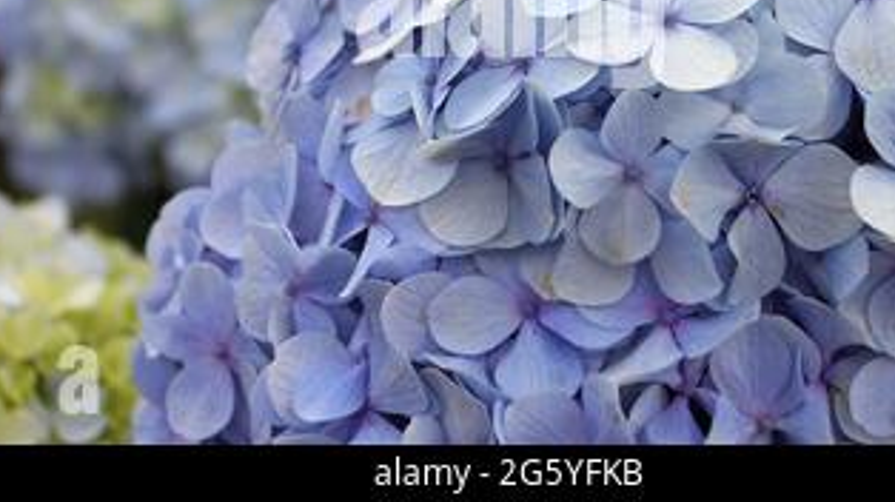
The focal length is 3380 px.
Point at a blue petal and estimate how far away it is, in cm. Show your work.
Pixel: (474, 315)
Edges: (428, 320), (517, 309)
Span in the image = sqrt((517 - 428)^2 + (320 - 309)^2) = 90 px
Physical span: about 1.8 cm
Distance = focal length * physical span / span in the image = 3380 * 1.8 / 90 = 67.6 cm
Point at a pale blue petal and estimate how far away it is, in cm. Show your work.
Pixel: (400, 166)
Edges: (352, 152), (446, 183)
Span in the image = sqrt((446 - 352)^2 + (183 - 152)^2) = 99 px
Physical span: about 2.1 cm
Distance = focal length * physical span / span in the image = 3380 * 2.1 / 99 = 71.7 cm
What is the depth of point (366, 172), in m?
0.707
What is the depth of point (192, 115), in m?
1.118
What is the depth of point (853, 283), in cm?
69.2
